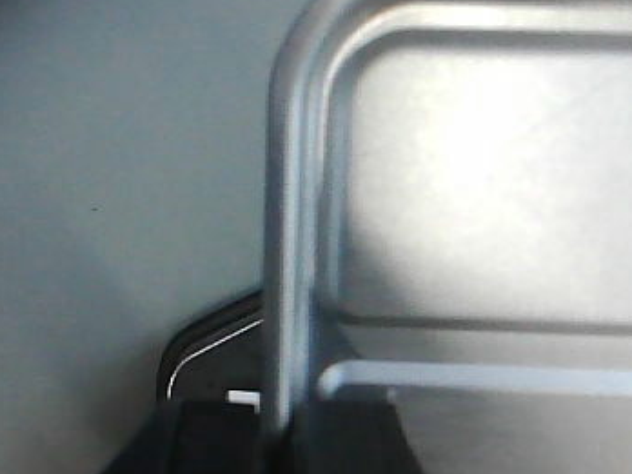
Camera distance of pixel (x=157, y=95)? 38 inches.
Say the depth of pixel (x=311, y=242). 5 inches.
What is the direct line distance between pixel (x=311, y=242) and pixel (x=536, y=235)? 1 inch.
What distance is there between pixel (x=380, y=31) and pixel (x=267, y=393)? 2 inches.
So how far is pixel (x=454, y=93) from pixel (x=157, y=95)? 35 inches.
